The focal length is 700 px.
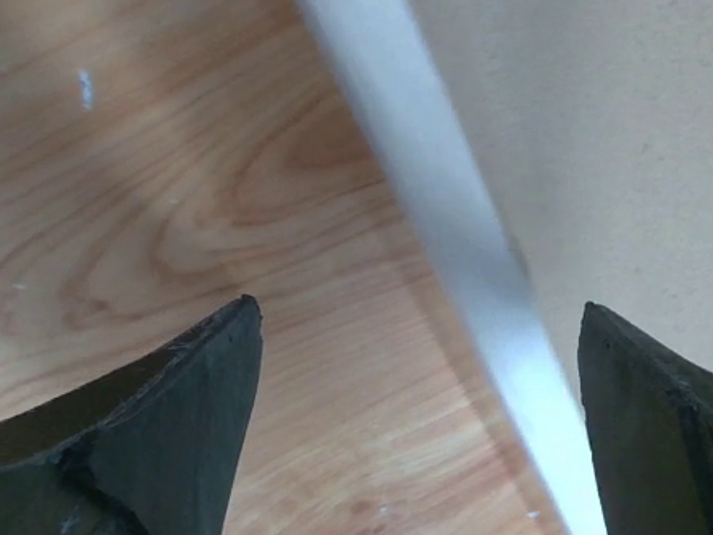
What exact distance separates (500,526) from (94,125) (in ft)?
0.538

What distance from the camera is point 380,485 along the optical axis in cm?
19.5

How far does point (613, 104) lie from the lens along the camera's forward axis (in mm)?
154

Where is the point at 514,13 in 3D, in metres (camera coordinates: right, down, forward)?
(0.033, -0.052, 0.139)

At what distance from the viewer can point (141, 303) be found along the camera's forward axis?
0.501 feet

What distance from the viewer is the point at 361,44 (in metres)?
0.136

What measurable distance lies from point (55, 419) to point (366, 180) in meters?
0.083

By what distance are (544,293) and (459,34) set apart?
7.0cm

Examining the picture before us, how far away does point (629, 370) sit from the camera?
108 millimetres

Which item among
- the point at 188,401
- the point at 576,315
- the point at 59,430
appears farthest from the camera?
the point at 576,315

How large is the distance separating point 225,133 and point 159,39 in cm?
2.1

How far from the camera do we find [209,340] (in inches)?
4.61

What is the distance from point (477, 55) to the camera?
5.56 inches

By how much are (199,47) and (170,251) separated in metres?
0.042

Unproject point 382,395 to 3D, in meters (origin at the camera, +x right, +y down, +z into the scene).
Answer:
(0.007, 0.032, 0.180)

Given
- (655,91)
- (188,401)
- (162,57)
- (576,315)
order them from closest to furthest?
(188,401) → (162,57) → (655,91) → (576,315)

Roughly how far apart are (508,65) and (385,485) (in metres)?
0.117

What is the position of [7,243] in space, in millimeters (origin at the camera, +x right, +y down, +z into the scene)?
(-67, -5, 140)

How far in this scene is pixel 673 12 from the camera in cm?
14.6

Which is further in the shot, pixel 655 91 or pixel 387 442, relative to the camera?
pixel 387 442

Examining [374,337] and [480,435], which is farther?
[480,435]

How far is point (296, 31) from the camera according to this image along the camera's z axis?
0.133 m

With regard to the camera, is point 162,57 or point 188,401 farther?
point 162,57
